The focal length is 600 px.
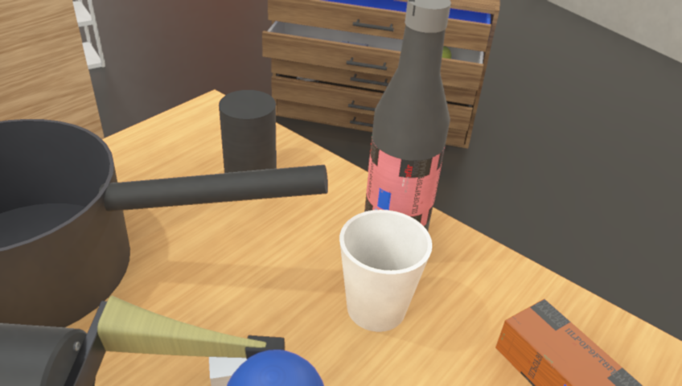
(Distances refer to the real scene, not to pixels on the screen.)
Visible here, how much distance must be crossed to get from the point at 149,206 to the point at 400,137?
197mm

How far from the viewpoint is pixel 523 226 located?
1.689 meters

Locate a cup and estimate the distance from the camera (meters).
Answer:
(382, 251), 0.494 meters

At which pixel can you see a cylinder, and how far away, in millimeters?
(248,131), 558 millimeters

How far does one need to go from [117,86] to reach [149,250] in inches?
71.20

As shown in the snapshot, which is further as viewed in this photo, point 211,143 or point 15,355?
point 211,143

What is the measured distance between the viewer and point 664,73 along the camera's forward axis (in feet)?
8.193

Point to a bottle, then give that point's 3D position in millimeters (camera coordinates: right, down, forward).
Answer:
[412, 120], at (53, -55, 450)

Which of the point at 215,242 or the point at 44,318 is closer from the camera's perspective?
the point at 44,318

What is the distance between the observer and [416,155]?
0.465 m

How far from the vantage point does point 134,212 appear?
1.885ft

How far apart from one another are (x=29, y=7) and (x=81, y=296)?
0.610m

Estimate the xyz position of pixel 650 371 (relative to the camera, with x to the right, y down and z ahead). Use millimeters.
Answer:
(239, 139, 464)

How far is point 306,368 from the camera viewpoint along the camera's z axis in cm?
32.0

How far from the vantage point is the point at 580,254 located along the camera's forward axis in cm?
161.1

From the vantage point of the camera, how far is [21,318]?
0.439 metres

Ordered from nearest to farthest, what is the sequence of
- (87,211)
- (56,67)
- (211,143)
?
(87,211), (211,143), (56,67)

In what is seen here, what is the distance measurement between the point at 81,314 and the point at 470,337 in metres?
0.308

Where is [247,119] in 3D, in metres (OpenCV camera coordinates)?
(-0.086, -0.068, 0.550)

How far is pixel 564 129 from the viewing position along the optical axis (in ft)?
6.907
